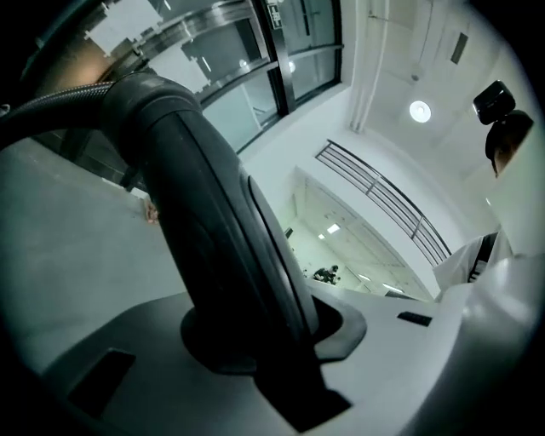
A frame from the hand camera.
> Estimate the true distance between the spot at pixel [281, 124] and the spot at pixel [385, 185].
276 cm
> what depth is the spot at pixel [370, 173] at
266 cm
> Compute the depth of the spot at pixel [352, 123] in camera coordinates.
296 cm
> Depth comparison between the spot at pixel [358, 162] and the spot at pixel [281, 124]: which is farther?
the spot at pixel [358, 162]
